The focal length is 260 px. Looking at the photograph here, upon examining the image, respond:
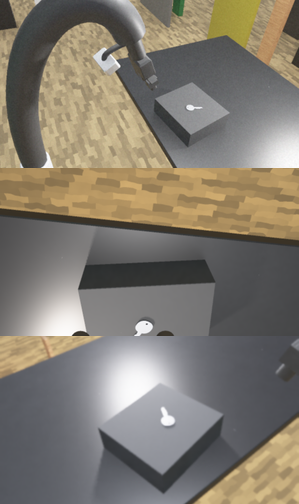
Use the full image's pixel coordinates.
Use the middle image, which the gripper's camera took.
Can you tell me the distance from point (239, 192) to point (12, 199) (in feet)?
3.519

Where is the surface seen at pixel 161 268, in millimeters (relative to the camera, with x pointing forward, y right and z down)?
(436, 20, 28)

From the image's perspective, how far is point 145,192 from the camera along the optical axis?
1220 millimetres

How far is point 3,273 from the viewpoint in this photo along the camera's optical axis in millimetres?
452

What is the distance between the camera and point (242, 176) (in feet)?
3.959

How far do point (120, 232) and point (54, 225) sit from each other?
0.105m

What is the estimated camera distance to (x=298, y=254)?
46.5 cm

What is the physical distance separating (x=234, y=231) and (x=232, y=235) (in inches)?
37.01

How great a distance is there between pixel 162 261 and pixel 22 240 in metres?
0.234

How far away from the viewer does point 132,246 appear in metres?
0.439

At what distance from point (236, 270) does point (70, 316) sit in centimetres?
33.1

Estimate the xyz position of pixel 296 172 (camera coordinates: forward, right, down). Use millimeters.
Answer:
(1209, 690, -376)

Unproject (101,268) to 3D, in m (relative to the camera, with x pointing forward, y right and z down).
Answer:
(0.442, -0.082, 0.027)

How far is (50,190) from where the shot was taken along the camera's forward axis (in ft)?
3.911

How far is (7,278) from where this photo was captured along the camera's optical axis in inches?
18.01

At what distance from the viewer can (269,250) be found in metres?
0.457

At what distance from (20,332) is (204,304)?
37.4 cm

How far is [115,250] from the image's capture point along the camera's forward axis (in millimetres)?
441
